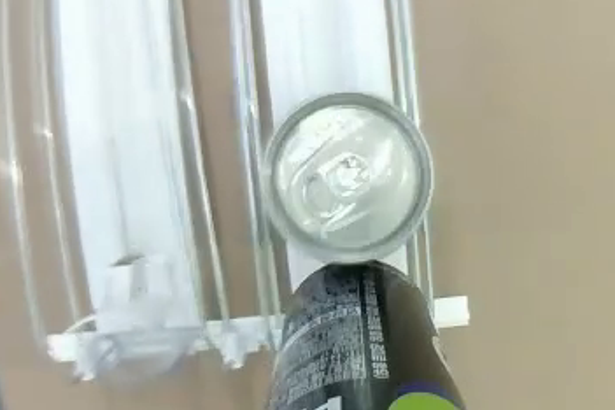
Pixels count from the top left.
1. need width of the can seen at <347, 162>
Options: 5 cm | 3 cm
5 cm
2. If I'm looking through this camera, how far away is the can seen at <347, 162>?
Options: 11 cm | 3 cm | 20 cm | 6 cm
20 cm
